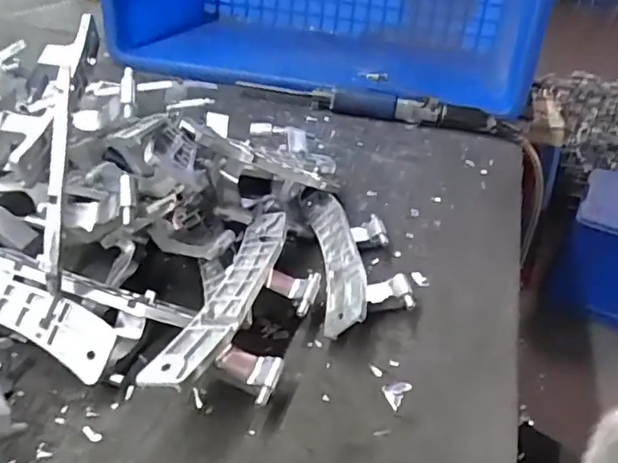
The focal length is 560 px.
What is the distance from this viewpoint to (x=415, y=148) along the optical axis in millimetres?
615

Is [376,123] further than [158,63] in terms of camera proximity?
No

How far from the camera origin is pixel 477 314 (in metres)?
0.396

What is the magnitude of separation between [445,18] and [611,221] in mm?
931

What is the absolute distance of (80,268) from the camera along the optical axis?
1.332 feet

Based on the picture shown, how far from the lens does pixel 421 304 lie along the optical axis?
40.0cm

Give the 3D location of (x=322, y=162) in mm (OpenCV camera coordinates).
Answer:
(12, -60, 484)

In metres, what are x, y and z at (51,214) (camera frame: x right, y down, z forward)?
(-0.138, -0.009, 0.306)

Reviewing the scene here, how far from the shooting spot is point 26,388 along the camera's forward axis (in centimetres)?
31.3

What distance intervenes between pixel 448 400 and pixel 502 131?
415mm

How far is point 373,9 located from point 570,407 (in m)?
1.040

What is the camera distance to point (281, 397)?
0.318 metres

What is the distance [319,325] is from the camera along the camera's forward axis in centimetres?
38.1

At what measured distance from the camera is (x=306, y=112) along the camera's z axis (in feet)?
2.220

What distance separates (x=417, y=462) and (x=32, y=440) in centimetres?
19.5

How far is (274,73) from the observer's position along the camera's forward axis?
71.7 centimetres

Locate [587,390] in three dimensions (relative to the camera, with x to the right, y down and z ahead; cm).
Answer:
(68.8, 39.4, 136.3)

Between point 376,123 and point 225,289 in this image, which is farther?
point 376,123

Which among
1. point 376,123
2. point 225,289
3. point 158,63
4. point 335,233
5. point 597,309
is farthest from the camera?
point 597,309

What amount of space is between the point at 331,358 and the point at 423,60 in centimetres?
71.0

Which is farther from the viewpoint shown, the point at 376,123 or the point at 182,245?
the point at 376,123

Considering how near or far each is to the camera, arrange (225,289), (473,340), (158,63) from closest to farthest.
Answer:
(225,289) < (473,340) < (158,63)

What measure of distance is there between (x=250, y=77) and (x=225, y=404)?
0.506 m
